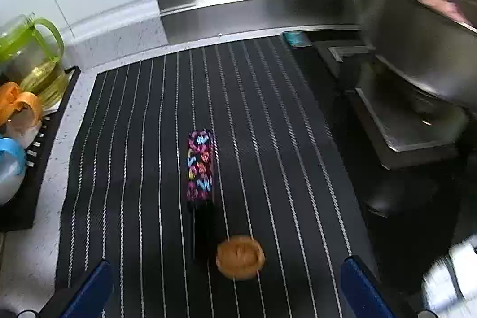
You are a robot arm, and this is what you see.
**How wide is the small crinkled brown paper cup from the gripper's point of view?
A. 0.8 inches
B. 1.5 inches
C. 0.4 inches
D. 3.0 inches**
B

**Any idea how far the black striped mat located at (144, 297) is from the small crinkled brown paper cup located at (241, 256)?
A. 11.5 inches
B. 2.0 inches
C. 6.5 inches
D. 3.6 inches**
D

